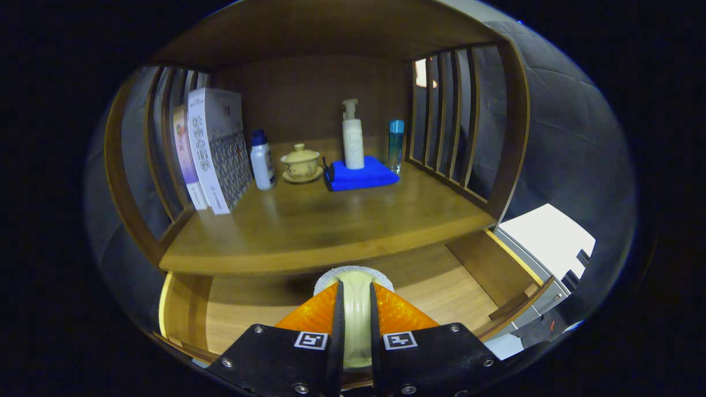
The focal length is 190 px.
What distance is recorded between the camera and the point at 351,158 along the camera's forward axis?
0.407m

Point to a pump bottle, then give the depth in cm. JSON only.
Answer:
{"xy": [353, 134], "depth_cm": 38.1}

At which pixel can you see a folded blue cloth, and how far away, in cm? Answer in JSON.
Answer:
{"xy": [359, 176], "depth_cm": 36.1}

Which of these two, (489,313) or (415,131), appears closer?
(489,313)

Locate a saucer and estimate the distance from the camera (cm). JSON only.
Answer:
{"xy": [303, 180], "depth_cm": 37.5}

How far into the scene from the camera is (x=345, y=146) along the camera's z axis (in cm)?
39.9

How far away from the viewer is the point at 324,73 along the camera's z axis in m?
0.360

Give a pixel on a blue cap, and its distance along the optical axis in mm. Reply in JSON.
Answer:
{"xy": [260, 135], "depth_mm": 306}

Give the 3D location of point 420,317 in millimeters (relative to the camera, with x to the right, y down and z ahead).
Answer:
(38, 76, 81)

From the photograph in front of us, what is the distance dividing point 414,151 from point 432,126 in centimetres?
11.6

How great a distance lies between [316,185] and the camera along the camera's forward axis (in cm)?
37.5

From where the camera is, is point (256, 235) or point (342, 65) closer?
point (256, 235)

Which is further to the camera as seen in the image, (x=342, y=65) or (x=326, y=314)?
(x=342, y=65)

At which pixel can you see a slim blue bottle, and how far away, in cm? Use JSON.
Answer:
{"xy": [396, 142], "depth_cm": 40.4}

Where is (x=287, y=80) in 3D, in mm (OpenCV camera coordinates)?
(-158, -326, 348)

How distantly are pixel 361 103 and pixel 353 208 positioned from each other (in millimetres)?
327

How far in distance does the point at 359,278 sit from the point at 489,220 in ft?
0.766

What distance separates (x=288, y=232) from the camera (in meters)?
0.237

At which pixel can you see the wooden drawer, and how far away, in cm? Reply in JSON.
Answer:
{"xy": [443, 290], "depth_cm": 24.6}

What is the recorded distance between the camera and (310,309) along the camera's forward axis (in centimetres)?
9.5

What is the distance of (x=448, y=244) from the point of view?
0.335 meters

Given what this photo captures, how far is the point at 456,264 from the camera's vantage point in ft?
0.965

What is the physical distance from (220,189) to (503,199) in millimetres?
447
